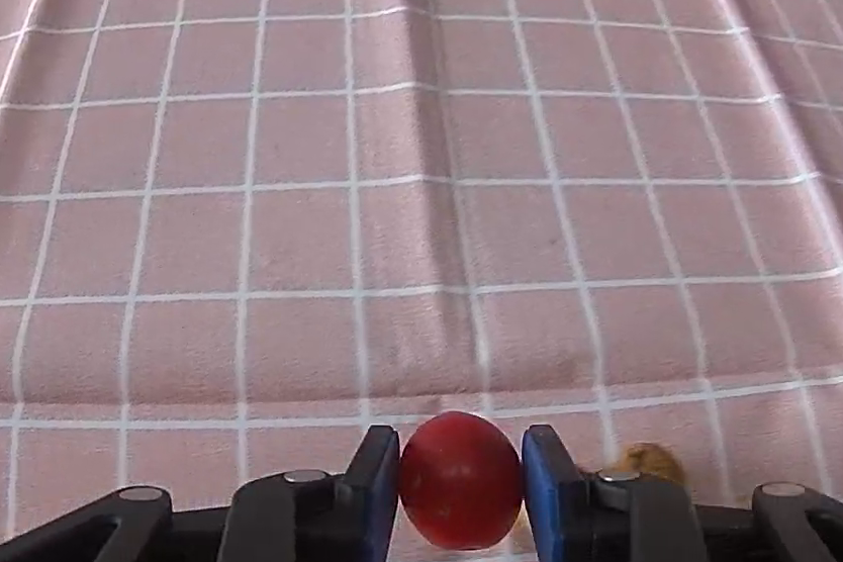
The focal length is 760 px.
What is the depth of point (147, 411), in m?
0.221
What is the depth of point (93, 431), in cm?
21.5
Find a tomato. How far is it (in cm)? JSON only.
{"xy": [462, 481], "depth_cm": 13.6}
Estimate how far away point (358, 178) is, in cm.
27.6
